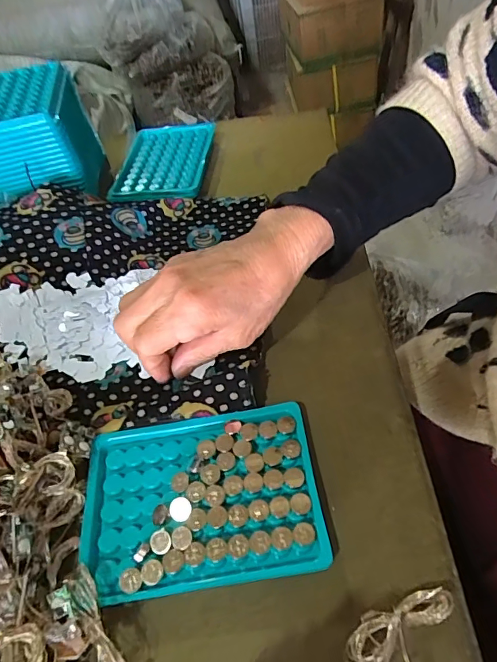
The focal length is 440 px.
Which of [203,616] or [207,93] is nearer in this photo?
[203,616]

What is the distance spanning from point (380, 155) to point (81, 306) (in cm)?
25.4

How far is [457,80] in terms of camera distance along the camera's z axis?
0.30 m

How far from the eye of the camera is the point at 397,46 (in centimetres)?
162.9

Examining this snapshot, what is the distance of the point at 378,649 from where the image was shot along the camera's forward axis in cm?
20.0

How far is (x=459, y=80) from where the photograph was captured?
0.29m

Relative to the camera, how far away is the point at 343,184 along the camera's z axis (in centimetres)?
30.4

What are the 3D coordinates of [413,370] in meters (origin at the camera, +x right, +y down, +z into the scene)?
(0.143, 0.034, 0.382)

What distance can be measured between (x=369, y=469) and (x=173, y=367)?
0.14m

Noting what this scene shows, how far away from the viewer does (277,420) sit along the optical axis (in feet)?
0.90

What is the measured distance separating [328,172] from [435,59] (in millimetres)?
109

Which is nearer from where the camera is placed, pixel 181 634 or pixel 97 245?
pixel 181 634

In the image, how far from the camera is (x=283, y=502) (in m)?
0.24

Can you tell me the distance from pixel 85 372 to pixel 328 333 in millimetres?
180

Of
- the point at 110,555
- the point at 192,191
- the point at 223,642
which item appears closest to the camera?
the point at 223,642

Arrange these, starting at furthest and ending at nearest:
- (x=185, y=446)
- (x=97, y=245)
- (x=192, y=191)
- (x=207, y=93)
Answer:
(x=207, y=93) → (x=192, y=191) → (x=97, y=245) → (x=185, y=446)

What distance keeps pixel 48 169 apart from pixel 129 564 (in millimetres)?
347

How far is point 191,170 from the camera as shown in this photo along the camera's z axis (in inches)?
18.69

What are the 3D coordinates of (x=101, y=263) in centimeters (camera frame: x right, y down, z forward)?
(-12.4, -5.7, 37.8)

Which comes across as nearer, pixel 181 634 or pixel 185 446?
pixel 181 634

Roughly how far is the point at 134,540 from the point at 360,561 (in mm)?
122

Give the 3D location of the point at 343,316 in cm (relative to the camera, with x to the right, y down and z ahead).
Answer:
(7.3, -1.1, 33.7)

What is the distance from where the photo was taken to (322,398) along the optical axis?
29.7cm
